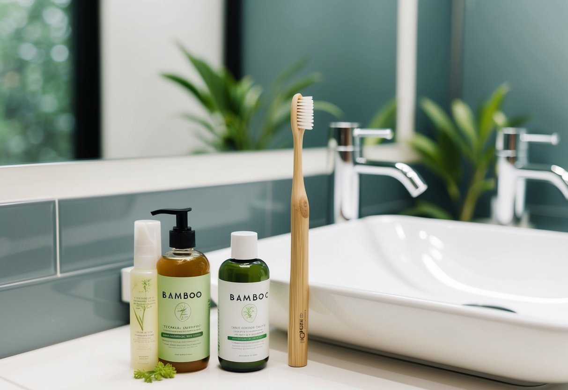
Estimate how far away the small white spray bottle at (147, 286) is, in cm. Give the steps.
Opposite edges: (146, 220), (142, 370)
Real size parallel to the image plane ≈ 15.6 cm
Size in pixels = √((146 − 142)² + (370 − 220)²) = 150 px
Focal length ≈ 590 px
Distance = focal length × real size ÷ size in pixels = 590 × 15.6 ÷ 150 = 61.4 cm
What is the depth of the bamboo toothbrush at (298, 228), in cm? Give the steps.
Opposite edges: (302, 96), (298, 366)
Real size parallel to the image plane ≈ 29.1 cm
Size in pixels = √((302 − 298)² + (366 − 96)²) = 270 px
Distance = focal length × real size ÷ size in pixels = 590 × 29.1 ÷ 270 = 63.6 cm
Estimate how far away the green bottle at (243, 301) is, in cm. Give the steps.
Opposite edges: (243, 231), (243, 372)
Real size parallel to the image plane ≈ 14.4 cm
Size in pixels = 372 − 231 = 141 px
Distance = focal length × real size ÷ size in pixels = 590 × 14.4 ÷ 141 = 60.3 cm
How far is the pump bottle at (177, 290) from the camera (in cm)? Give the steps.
Opposite edges: (179, 208), (186, 372)
Real size parallel to the image plane ≈ 16.8 cm
Size in pixels = √((186 − 179)² + (372 − 208)²) = 164 px
Distance = focal length × real size ÷ size in pixels = 590 × 16.8 ÷ 164 = 60.4 cm
